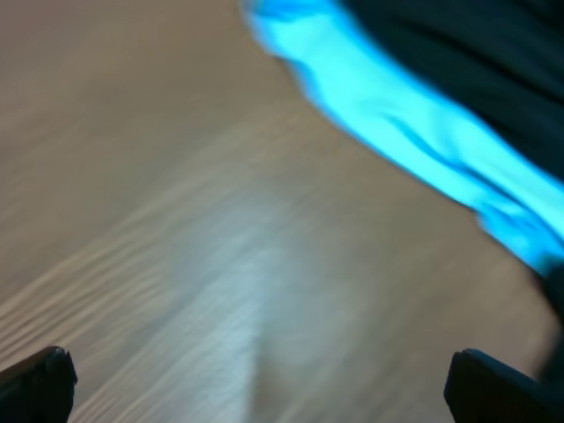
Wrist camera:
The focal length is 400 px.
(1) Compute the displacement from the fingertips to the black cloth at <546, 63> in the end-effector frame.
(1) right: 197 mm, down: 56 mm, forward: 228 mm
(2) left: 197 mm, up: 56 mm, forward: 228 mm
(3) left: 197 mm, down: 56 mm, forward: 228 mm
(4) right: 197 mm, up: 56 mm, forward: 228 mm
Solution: (4)
